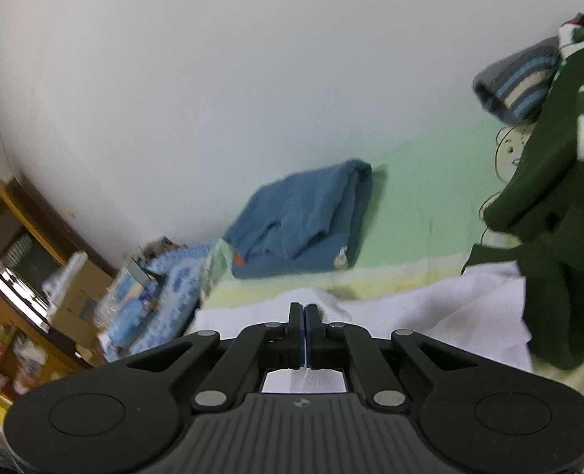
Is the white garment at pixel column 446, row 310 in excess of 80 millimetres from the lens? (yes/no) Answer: yes
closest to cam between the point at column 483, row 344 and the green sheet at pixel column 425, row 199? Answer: the point at column 483, row 344
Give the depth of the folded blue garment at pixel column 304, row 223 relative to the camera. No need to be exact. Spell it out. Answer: three hundred eighty-five millimetres
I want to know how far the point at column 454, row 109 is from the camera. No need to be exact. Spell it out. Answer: three hundred sixty-six millimetres
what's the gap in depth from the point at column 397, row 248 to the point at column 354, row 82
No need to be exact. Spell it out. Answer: seventy-four millimetres
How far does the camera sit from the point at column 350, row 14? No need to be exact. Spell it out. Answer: three hundred twenty-four millimetres
